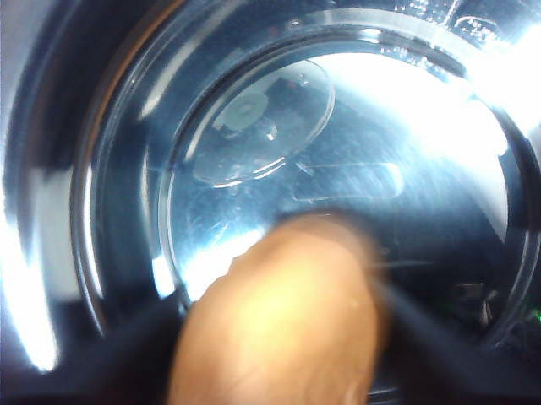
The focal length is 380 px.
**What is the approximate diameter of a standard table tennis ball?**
About 40 millimetres

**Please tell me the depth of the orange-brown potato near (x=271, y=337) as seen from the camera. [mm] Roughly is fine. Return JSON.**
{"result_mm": 81}

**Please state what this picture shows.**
The picture shows a blurry orange-brown object, possibly a potato, in front of the shiny interior of a round metal vessel.

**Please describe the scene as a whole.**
The view looks into a round, shiny metal vessel that appears to be a pot or a similar container. A smooth orange-brown object, which may be a potato, is in the foreground at the bottom of the picture. The metal shows bright reflections and curved rims.

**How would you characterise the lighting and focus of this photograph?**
There is strong glare, and the foreground is blurred.

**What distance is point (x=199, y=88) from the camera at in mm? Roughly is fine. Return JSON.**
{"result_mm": 148}

